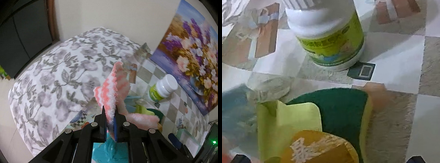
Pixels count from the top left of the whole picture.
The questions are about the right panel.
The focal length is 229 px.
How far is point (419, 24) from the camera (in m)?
0.219
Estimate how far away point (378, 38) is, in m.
0.227
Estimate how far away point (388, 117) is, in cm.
18.6
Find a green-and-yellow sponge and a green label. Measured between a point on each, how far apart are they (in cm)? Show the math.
Green-and-yellow sponge: pixel (343, 115), depth ≈ 16.7 cm
Green label: pixel (332, 44), depth ≈ 18.4 cm
Gap across the image ≈ 5.7 cm
Depth gap = 18.4 − 16.7 = 1.7 cm
Total distance = √(gap across the image² + depth gap²) = √(5.7² + 1.7²) = 5.9 cm
